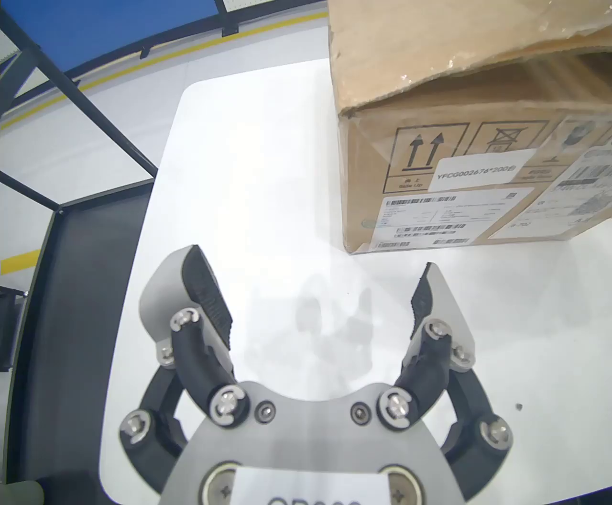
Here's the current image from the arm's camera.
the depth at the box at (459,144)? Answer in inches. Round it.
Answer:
approximately 4 inches
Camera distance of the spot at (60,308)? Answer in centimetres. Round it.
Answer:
approximately 52 centimetres
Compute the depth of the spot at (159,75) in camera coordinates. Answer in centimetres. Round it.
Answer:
approximately 155 centimetres
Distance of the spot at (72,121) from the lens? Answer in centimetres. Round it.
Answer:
approximately 151 centimetres
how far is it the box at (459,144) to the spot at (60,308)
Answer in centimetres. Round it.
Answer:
approximately 82 centimetres
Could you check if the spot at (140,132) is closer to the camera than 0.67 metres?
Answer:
no
